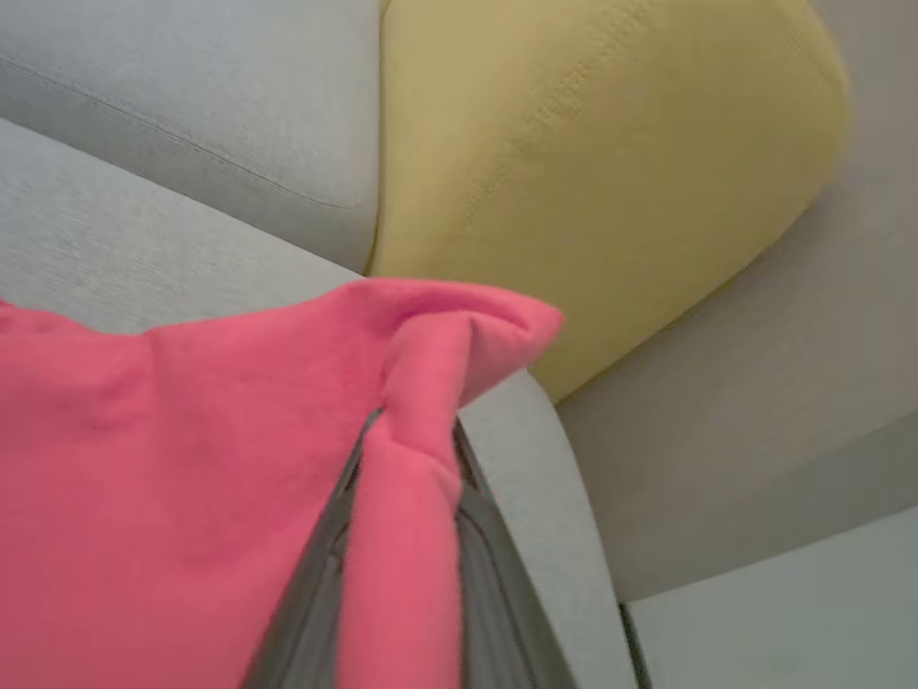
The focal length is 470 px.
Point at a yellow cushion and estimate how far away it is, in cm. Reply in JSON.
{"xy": [557, 143], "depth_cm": 36.4}
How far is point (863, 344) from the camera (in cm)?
37.6
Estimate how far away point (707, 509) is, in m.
0.45
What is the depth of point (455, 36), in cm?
52.1
